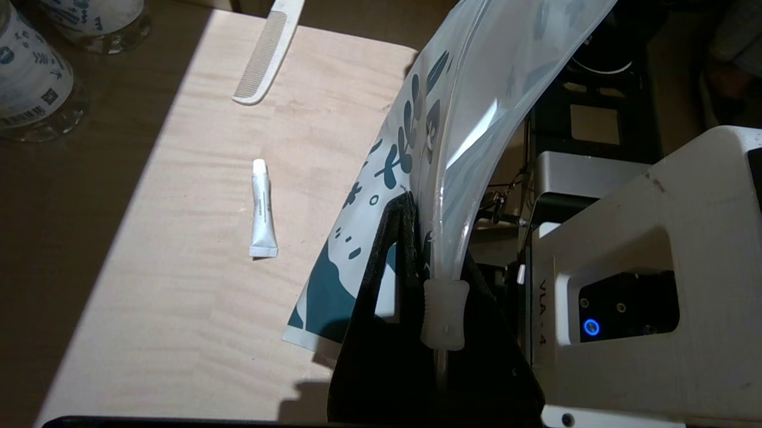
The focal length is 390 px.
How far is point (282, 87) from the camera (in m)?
0.320
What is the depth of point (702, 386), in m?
0.182
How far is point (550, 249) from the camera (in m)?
0.373
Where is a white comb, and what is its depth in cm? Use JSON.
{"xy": [276, 36], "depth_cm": 33.4}
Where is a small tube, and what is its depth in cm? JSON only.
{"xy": [263, 248], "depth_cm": 26.5}
